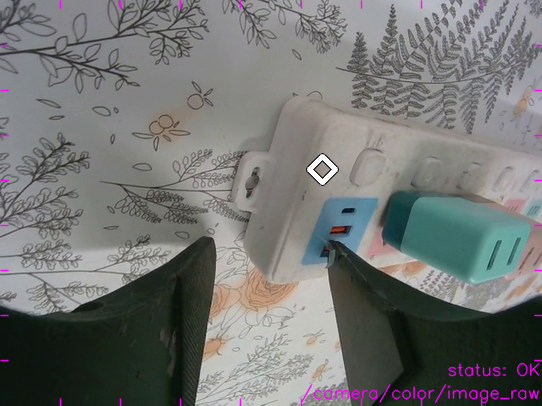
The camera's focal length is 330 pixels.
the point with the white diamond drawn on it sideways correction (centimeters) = 1.9 to the right
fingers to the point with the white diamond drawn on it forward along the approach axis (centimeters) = 0.8
